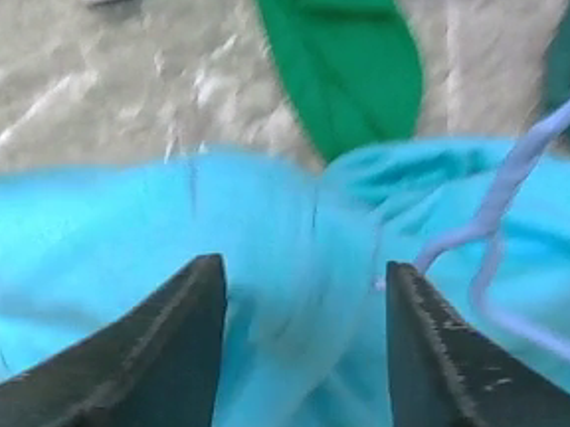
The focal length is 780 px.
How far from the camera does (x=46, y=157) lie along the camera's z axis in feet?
1.300

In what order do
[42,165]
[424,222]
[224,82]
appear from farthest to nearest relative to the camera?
[224,82], [42,165], [424,222]

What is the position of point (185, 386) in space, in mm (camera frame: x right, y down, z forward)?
(-14, 25, 113)

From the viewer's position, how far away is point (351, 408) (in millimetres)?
317

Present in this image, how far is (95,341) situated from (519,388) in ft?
0.175

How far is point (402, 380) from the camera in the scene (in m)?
0.113

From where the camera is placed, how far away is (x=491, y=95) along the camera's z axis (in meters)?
0.451

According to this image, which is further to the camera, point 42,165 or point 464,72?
point 464,72

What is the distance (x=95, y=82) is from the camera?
1.356 feet

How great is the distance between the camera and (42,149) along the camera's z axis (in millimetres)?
397

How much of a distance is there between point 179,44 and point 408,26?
12.6 cm

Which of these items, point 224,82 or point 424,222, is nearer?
point 424,222

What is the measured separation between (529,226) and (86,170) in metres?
0.217

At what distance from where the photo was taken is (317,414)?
314 mm

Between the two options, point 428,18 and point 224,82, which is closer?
point 224,82

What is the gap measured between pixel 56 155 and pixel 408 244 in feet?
0.604

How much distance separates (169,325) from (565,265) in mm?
279

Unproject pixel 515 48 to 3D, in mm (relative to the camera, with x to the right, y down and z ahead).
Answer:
(142, -102, 466)

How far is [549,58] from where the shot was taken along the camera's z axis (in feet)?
1.508

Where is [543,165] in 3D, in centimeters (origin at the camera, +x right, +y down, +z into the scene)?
(12.8, -2.4, 37.6)

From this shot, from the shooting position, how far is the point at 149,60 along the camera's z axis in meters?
0.423

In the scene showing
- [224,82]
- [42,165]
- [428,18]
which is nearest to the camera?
[42,165]
